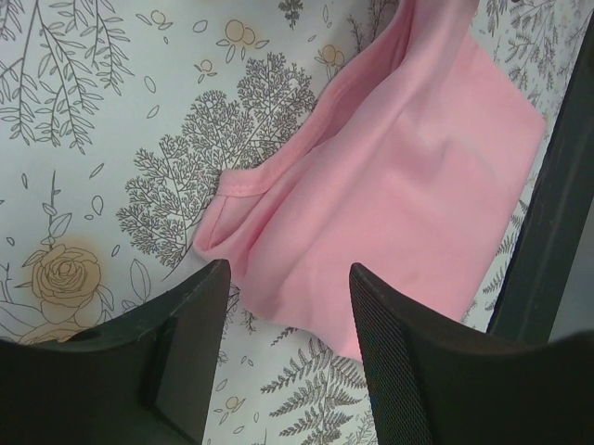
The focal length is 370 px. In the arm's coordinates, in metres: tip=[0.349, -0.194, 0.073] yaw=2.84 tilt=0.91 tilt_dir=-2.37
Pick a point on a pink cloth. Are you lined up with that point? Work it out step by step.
Pink cloth: at (399, 180)
Spot straight below the gripper: (255, 257)
Gap right in the picture ≈ 0.091 m
Gap up in the picture ≈ 0.038 m
Picture right, in the arm's axes = (cos(yaw), sin(yaw)) = (cos(2.84), sin(2.84)) = (-0.955, 0.297)
Picture up, in the arm's axes = (-sin(yaw), cos(yaw)) = (-0.297, -0.955)
Move = gap right × picture right + gap up × picture up = 0.091 × (-0.955, 0.297) + 0.038 × (-0.297, -0.955) = (-0.098, -0.009) m
Target = tip + move = (0.349, -0.194) + (-0.098, -0.009) = (0.251, -0.203) m
Distance to move = √((-0.098)² + (-0.009)²) = 0.098 m
Lined up (within 0.02 m)? 0.098 ≥ 0.02, so no
